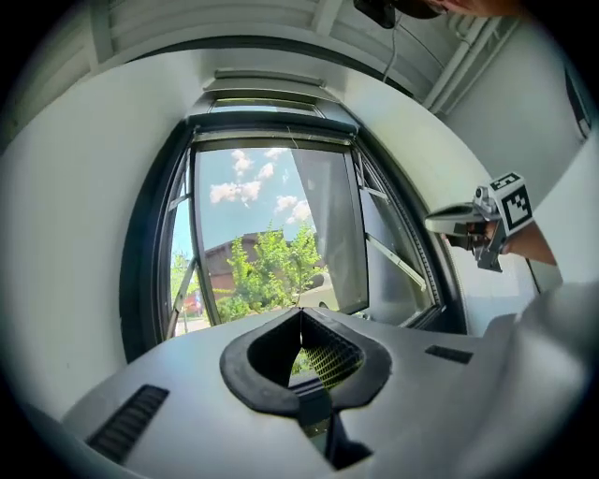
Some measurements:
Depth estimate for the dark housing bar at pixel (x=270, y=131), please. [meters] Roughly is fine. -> 0.47 meters
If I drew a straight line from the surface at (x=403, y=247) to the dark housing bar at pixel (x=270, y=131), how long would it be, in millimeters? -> 653 millimeters
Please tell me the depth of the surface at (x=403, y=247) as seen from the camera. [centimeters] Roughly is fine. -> 43 centimeters
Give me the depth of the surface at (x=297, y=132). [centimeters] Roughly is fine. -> 50 centimeters
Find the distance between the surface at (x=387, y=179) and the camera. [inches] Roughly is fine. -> 18 inches
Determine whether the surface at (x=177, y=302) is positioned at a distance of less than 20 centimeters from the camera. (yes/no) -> no
